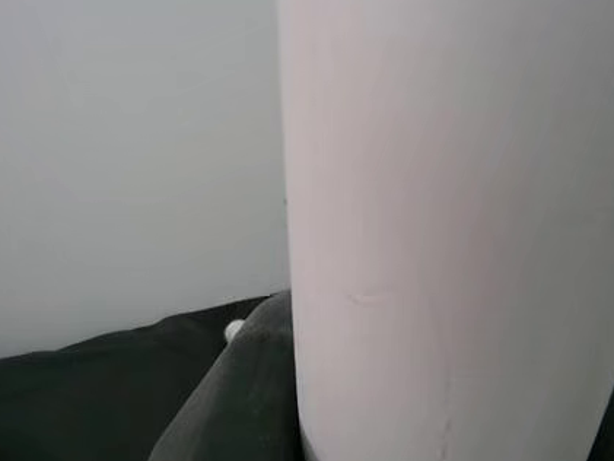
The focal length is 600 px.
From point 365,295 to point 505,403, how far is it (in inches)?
0.64

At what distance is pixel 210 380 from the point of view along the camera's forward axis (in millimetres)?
69

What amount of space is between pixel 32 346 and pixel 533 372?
1.697 feet

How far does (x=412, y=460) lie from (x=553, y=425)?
0.014 meters

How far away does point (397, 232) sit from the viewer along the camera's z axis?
52mm

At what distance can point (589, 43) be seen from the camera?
49 mm

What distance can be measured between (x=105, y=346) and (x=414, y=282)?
0.524 meters

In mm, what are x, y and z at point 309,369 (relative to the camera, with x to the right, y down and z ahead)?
(0, 14, 60)

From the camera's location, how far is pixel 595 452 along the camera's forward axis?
59 millimetres

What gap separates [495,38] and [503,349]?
2.7 cm

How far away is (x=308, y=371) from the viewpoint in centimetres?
6.0

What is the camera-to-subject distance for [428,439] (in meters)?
0.054

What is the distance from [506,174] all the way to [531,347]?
0.016m

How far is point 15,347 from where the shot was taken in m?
0.496

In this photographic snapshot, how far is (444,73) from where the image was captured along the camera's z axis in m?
0.052

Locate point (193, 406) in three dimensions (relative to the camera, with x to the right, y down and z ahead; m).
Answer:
(-0.012, 0.019, 0.066)

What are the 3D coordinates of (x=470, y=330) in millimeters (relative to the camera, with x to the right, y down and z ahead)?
(15, 9, 51)

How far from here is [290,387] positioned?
0.066m
